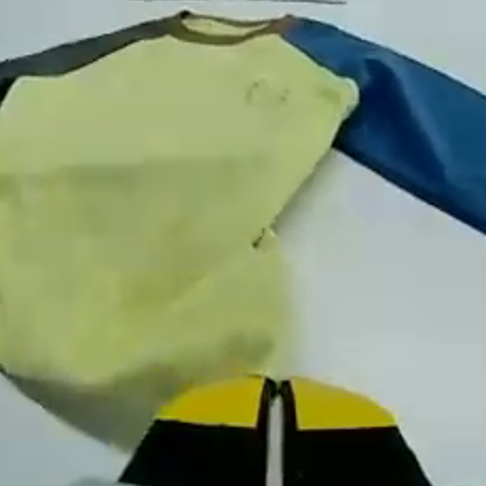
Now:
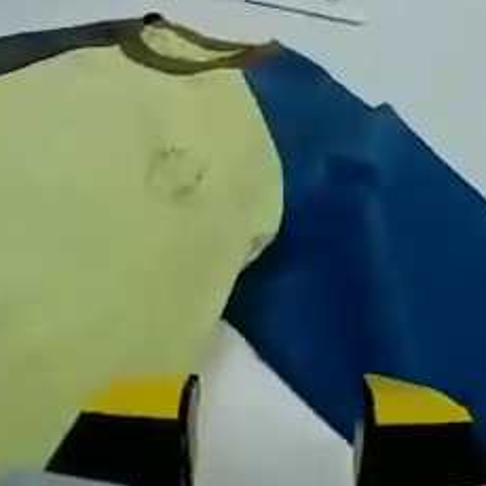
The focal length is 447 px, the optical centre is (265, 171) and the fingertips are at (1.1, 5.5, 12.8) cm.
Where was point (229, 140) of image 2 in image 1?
[297, 71]
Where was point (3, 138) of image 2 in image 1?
[106, 106]
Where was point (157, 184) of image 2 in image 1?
[257, 100]
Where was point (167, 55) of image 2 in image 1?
[214, 34]
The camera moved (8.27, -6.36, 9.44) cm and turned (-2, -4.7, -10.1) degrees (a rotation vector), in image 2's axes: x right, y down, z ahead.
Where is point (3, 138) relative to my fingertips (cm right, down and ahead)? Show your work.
In image 1: (106, 106)
Lens distortion: too large to triangulate
Estimated depth ≈ 25.5 cm
Right of the camera ≈ -17.1 cm
Down from the camera ≈ -2.2 cm
From the fingertips = (right, down, depth) - fingertips = (-17.1, -2.2, 25.5) - (1.1, 5.5, 12.8) = (-18.2, -7.7, 12.7) cm
Is that point where the fingertips would close? no
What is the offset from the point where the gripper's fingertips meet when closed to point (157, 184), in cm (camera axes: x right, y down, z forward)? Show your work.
In image 1: (257, 100)
Lens distortion: small
With the camera's turn undone = (257, 100) rotated by (2, 4.7, 10.1) degrees = (308, 87)
Shift in x = 308 - 157 = 151 px
Pixels from centre = 308 - 265 = 43 px
Depth = (focal length × move right - pixels from centre × move ahead) / shift = (447 × 8.27 - 43 × 9.44) / 151 = (3696.69 - 405.92) / 151 = 3290.77 / 151 = 21.8 cm
Right of the camera = (x - centre x) × depth / focal length = (157 - 265) × 21.8 / 447 = -5.3 cm
Down from the camera = (y - centre y) × depth / focal length = (184 - 171) × 21.8 / 447 = 0.6 cm
From the fingertips = (right, down, depth) - fingertips = (-5.3, 0.6, 21.8) - (1.1, 5.5, 12.8) = (-6.4, -4.9, 9.0) cm
Is that point where the fingertips would close? no
